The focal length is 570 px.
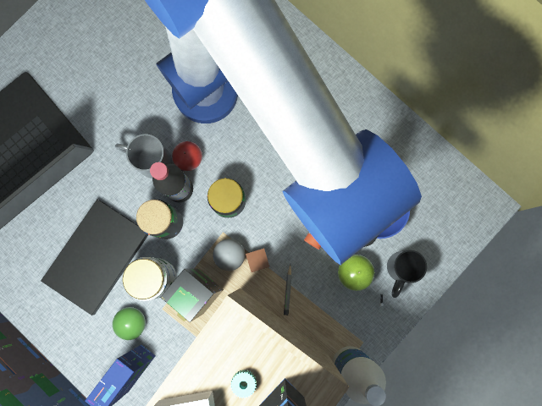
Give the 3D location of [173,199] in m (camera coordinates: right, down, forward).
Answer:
(-0.202, -0.008, 1.180)

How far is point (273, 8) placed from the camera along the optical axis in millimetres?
545

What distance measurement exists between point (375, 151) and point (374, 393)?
0.45 m

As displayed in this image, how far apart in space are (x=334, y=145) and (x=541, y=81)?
42.1cm

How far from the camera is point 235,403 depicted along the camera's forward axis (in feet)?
2.79

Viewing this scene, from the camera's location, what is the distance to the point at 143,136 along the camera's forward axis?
1.16 metres

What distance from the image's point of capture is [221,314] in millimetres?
864

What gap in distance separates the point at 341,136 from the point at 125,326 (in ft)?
2.38

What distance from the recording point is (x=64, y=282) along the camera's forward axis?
47.09 inches

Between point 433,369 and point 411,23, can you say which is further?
point 433,369

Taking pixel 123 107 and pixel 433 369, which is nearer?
pixel 123 107

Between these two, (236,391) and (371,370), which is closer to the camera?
(236,391)

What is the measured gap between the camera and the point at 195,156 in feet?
3.93

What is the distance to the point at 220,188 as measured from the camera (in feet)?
3.76

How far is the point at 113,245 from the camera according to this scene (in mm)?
1205

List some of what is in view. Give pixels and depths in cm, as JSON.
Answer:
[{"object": "block", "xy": [257, 260], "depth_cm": 118.0}, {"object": "box", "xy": [120, 377], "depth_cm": 100.9}, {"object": "mug", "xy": [406, 268], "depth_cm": 121.6}, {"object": "bottle", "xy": [171, 182], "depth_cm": 106.9}]

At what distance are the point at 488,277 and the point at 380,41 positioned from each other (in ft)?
4.13

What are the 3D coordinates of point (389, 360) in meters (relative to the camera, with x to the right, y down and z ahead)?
(0.424, 0.563, 2.038)
